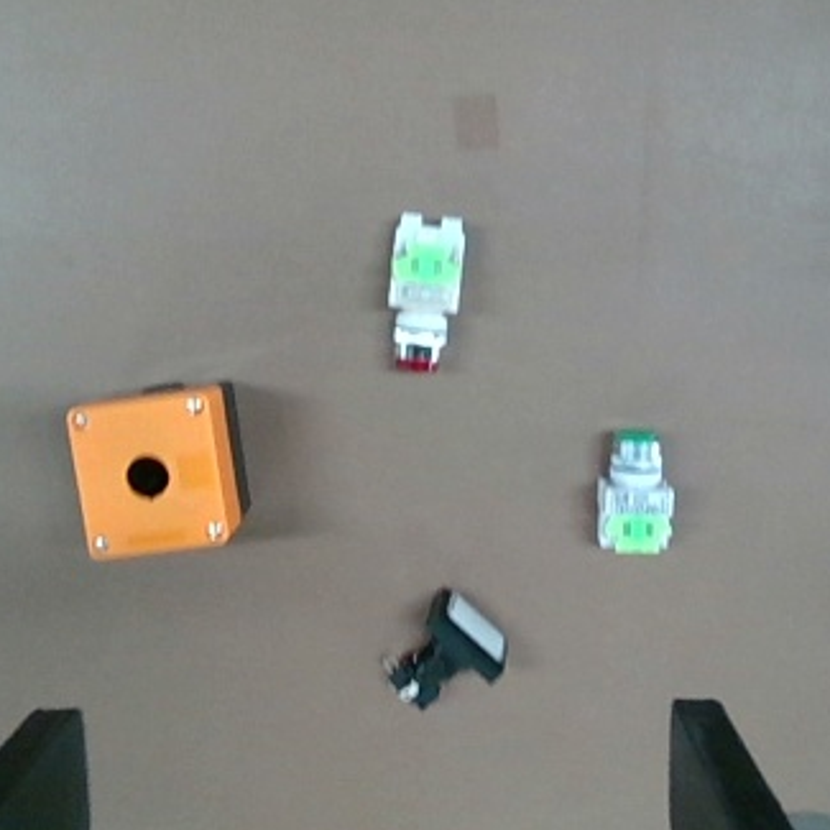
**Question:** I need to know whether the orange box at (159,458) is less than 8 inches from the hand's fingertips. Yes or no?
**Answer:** no

